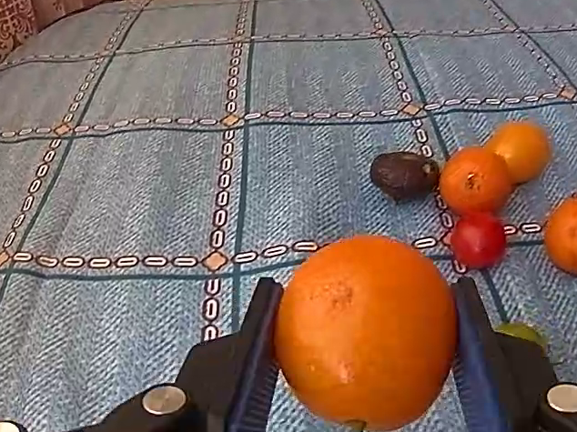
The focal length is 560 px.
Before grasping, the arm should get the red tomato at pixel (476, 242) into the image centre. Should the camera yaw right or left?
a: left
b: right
b
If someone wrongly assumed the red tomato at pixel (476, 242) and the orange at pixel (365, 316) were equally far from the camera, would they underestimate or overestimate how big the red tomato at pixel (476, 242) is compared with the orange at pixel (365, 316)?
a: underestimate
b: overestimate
a
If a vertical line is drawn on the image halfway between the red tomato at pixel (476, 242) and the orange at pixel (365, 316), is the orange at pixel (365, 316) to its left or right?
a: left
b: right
a
